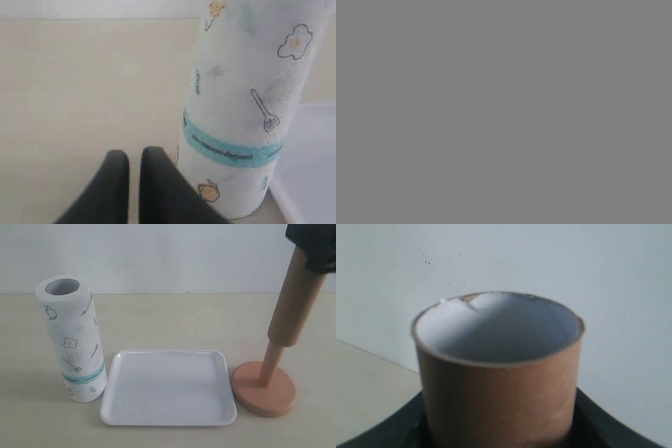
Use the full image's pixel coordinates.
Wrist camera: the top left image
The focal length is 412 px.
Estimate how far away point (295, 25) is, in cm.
24.7
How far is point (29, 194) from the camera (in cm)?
36.0
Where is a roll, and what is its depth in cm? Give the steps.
Position in the image: (249, 80)
Edge pixels: (202, 28), (310, 65)
Size in pixels = sqrt((310 - 202)^2 + (65 - 28)^2) = 114 px
Real size ≈ 7.4 cm
Depth = focal length * real size / size in pixels = 412 * 7.4 / 114 = 26.7 cm
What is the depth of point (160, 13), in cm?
68.9
